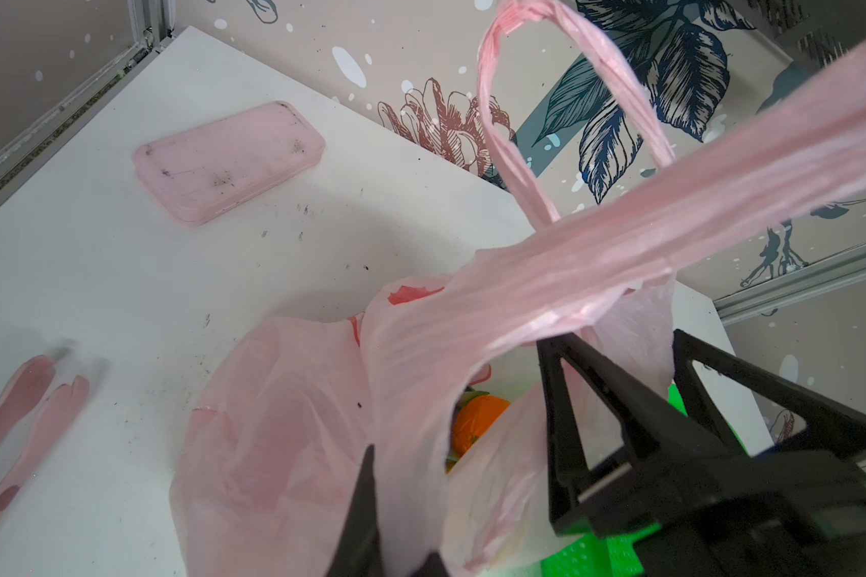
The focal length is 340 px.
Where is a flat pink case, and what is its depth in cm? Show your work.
Location: (230, 159)
Edges: (150, 192), (316, 131)
Apparent size = √((316 - 150)² + (192 - 131)²) = 177 px
Actual size ≈ 20.4 cm
Distance from the camera = focal length · actual size / apparent size = 340 · 20.4 / 177 = 39.2 cm
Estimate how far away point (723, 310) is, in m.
0.772
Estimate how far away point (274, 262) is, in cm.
37.2
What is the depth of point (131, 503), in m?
0.241
